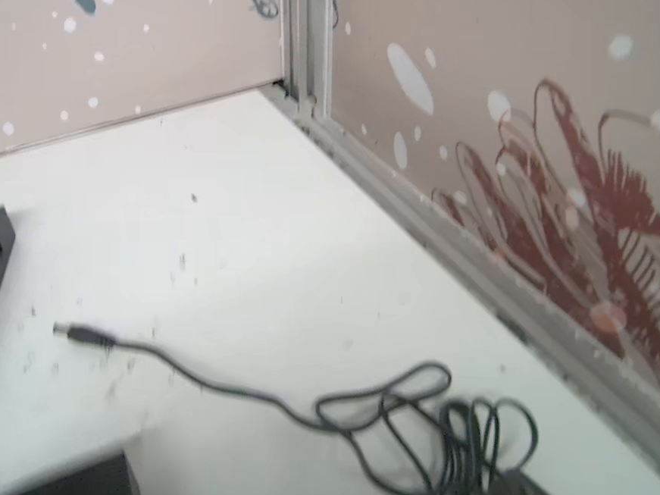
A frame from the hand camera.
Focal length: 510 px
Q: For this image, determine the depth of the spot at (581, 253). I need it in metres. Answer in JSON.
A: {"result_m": 0.332}
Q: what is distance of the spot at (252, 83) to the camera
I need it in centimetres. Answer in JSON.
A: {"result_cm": 52.3}
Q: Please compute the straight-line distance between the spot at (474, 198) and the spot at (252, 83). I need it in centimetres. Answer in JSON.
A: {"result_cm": 25.9}
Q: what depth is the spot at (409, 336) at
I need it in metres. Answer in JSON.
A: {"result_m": 0.278}
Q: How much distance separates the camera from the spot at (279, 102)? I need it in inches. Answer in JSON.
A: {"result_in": 20.1}
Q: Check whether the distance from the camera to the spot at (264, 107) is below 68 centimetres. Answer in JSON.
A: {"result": true}
